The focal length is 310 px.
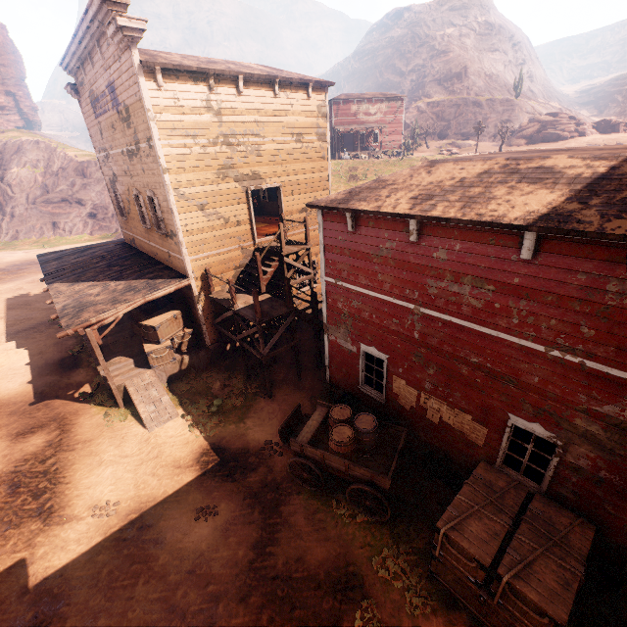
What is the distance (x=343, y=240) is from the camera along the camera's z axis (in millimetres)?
8305

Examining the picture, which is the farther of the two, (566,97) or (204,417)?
(566,97)

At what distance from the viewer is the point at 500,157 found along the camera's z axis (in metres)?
6.90

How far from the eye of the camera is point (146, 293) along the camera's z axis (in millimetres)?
11891

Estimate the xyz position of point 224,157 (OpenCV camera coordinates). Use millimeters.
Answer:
(-3403, -5997, 12031)

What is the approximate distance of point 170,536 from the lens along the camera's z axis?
7906 mm

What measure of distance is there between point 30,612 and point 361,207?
448 inches

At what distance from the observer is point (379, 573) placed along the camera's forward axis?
22.6 feet

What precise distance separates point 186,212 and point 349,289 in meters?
7.16

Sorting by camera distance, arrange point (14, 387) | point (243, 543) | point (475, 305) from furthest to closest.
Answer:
point (14, 387)
point (243, 543)
point (475, 305)

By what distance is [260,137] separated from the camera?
12734 millimetres

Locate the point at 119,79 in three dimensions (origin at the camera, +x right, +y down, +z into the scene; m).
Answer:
(-6.79, -8.16, 10.95)

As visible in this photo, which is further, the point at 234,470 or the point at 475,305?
the point at 234,470

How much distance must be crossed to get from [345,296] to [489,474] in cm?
543

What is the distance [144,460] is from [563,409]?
11.2 meters

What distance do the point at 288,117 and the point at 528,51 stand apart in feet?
283

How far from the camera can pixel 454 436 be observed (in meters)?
7.77

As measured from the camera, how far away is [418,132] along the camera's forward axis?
5188 centimetres

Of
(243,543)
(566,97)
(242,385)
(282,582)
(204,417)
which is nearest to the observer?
(282,582)

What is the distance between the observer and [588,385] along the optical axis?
5.25 m

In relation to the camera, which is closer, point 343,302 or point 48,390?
point 343,302

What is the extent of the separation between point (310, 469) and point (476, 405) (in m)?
4.67

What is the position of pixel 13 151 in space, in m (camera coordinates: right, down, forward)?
(-48.52, -26.20, 50.66)
